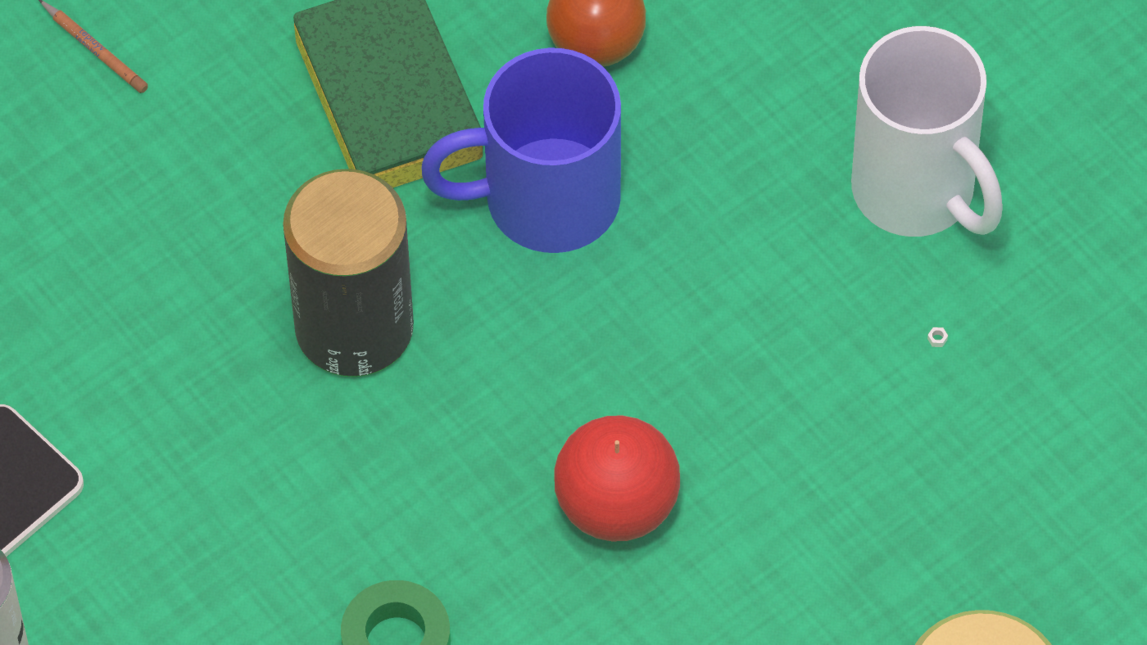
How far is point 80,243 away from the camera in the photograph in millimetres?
2907

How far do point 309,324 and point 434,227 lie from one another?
12.1 cm

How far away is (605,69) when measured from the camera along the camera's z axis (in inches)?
112.08

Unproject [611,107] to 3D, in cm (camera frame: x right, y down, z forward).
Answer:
(2.1, -11.9, 285.9)

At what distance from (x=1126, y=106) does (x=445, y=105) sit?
1.271 ft

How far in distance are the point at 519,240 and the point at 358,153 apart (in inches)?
4.03

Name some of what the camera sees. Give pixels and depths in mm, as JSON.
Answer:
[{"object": "nut", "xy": [940, 332], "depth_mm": 2872}, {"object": "pen", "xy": [96, 48], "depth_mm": 2961}]

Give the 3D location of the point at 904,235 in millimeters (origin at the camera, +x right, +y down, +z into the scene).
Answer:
(186, -49, 2904)

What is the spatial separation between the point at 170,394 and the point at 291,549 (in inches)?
4.67

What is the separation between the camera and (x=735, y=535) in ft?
9.234

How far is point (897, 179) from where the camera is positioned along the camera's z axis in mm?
2854

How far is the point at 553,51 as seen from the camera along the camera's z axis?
2.853 m

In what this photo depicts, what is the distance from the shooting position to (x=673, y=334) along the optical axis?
2875 mm

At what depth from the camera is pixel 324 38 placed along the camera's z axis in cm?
293.8

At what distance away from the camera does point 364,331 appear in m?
2.816
